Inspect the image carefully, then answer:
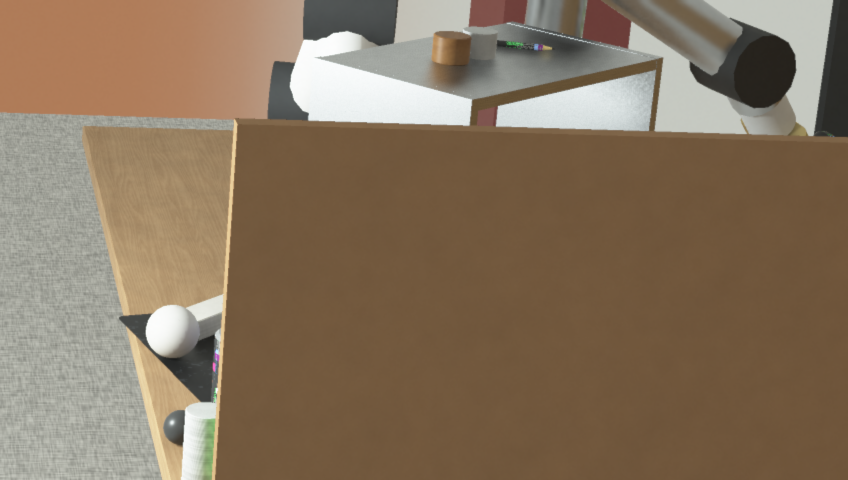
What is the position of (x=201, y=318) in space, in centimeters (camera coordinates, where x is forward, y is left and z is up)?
(281.1, 28.7, -10.1)

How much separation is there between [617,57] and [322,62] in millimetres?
366

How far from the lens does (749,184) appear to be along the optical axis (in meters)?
1.971

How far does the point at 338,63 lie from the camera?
236.9cm

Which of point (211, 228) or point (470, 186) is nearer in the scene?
point (470, 186)

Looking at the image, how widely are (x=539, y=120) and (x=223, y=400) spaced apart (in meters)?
0.846

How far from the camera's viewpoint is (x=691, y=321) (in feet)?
6.565

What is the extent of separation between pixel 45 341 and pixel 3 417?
1.553ft

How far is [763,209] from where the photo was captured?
6.500 feet

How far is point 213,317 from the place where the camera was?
2.827m

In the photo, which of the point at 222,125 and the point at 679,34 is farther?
the point at 222,125

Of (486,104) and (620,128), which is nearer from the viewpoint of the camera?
(486,104)

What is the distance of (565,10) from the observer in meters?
2.879

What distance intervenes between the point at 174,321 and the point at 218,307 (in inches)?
5.96

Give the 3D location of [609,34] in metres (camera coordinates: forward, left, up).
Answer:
(5.863, -0.499, 0.552)

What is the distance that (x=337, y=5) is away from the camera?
8.929 ft

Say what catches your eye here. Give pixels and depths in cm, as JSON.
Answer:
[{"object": "cylinder", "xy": [451, 48], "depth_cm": 240.1}]

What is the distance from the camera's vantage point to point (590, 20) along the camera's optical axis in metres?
5.839
